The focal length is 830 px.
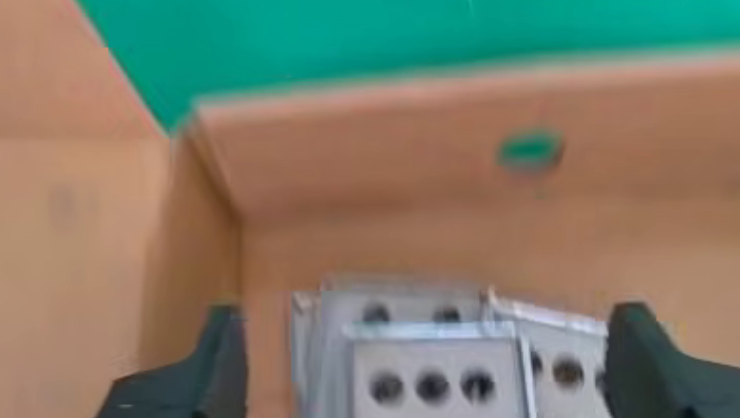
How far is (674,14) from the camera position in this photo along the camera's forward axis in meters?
0.287

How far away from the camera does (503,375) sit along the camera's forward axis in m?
0.202

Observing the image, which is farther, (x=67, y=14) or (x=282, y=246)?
(x=282, y=246)

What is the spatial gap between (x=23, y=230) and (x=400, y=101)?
0.322ft

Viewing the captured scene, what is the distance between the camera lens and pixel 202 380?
5.06 inches

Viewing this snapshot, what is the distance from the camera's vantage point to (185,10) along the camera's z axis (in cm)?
31.0

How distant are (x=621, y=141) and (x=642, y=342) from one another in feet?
0.313

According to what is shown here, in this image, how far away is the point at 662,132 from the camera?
0.223 m

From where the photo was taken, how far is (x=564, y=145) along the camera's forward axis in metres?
0.228

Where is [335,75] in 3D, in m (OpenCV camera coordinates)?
(-0.012, -0.045, 0.287)

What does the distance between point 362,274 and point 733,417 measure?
135 mm

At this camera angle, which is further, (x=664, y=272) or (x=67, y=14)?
(x=664, y=272)

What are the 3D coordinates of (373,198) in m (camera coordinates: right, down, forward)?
(0.001, -0.002, 0.242)

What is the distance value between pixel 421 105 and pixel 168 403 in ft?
0.386

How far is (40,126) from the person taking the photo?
0.208 meters

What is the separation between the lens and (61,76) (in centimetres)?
20.1

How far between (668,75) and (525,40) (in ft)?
0.274

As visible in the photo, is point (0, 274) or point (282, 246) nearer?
point (0, 274)

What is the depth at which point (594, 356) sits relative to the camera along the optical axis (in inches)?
8.27

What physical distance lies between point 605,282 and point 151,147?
0.129 meters

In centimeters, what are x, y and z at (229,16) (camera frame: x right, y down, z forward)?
(-5.1, -6.9, 30.7)
